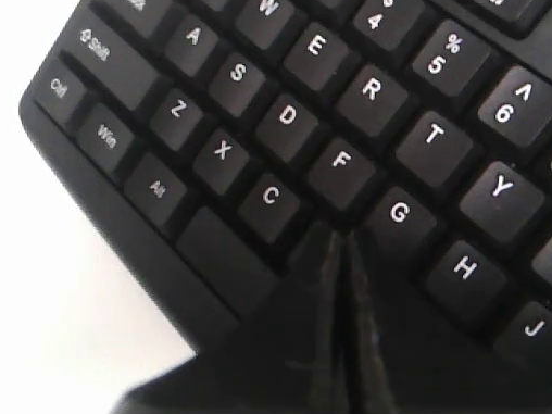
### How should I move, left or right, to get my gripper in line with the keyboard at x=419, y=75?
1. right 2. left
1. right

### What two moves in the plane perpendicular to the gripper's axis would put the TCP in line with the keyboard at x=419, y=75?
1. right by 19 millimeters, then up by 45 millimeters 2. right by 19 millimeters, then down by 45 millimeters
1. right by 19 millimeters, then up by 45 millimeters

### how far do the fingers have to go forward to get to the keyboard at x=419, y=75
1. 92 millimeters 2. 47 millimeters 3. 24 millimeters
3. 24 millimeters

